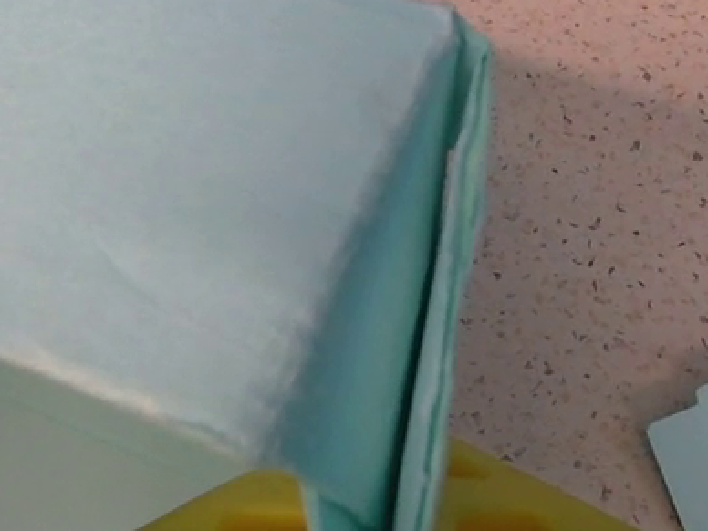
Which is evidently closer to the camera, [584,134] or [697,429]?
[697,429]

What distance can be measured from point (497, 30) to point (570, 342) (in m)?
0.124

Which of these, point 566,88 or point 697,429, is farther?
point 566,88

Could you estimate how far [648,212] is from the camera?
0.226 meters

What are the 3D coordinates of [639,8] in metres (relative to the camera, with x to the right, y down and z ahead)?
(0.110, -0.099, 0.265)

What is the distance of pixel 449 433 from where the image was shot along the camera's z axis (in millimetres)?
200

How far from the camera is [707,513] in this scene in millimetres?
184

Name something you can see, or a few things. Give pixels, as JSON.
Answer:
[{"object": "raised panel", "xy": [99, 227]}]

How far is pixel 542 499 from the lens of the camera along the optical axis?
0.074 metres

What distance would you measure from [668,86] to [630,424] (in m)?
0.124

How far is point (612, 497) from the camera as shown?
19.0 centimetres

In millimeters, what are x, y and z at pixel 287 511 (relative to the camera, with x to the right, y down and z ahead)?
(-7, 24, 73)

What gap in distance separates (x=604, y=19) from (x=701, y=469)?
0.546ft

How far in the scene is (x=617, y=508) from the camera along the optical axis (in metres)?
0.189

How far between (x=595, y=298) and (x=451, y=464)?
145 millimetres

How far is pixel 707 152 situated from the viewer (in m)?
0.235

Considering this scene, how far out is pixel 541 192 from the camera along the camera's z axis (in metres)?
0.231
